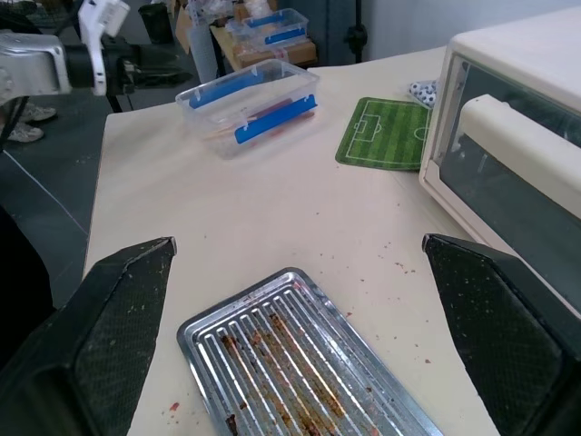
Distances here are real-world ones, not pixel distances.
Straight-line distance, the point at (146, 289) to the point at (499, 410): 78 mm.
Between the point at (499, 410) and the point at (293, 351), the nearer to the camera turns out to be the point at (499, 410).
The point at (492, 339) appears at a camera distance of 71 mm.
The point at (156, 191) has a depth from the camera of 528 mm.
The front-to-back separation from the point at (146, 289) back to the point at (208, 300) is 297 mm.
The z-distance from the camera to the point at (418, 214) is 449 mm.
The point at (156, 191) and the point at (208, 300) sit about 223 mm from each other.
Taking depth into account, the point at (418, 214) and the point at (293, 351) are 236 mm apart.
